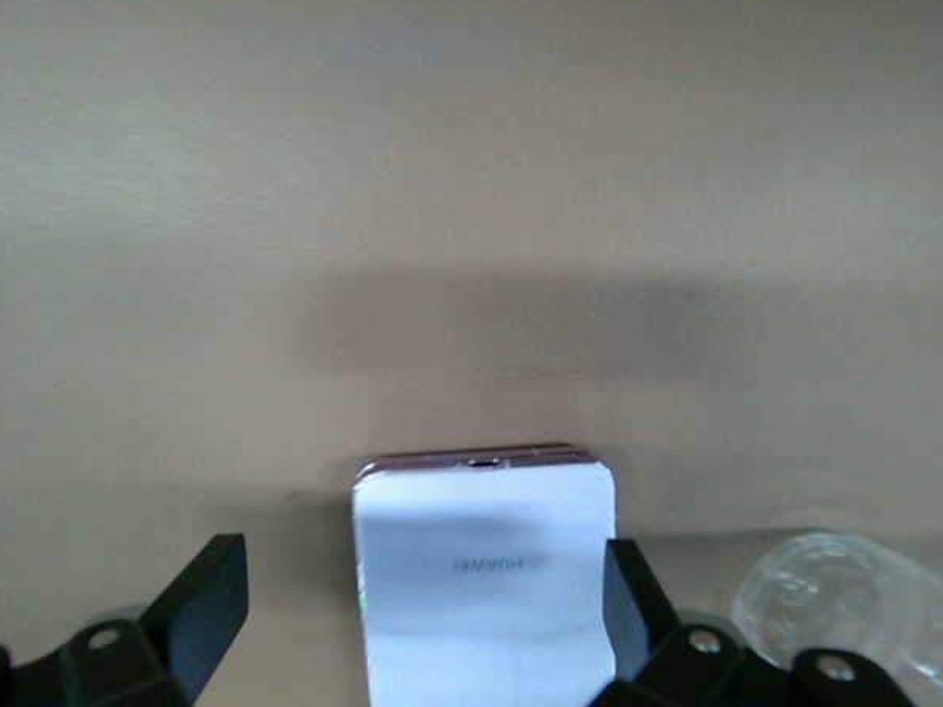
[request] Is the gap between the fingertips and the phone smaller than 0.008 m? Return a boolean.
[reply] false
